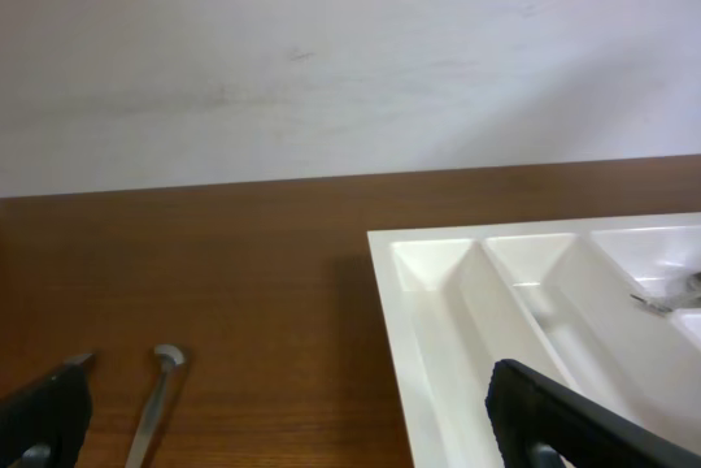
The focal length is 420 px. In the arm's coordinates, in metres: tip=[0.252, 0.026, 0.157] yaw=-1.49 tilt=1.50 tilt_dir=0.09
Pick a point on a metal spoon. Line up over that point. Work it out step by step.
Metal spoon: at (170, 356)
Where the gripper would land: below the image
Error right in the image ≈ -0.112 m
Error up in the image ≈ 0.176 m
Image right, in the arm's axes = (cos(yaw), sin(yaw)) = (cos(-1.49), sin(-1.49)) = (0.081, -0.997)
Image up, in the arm's axes = (-sin(yaw), cos(yaw)) = (0.997, 0.081)
Move = error right · image right + error up · image up = -0.112 · (0.081, -0.997) + 0.176 · (0.997, 0.081) = (0.166, 0.126) m
New position = tip + move = (0.252, 0.026) + (0.166, 0.126) = (0.418, 0.152) m
Distance to move = √(0.166² + 0.126²) = 0.208 m
Lined up before the move (within 0.02 m)? 0.208 ≥ 0.02, so no
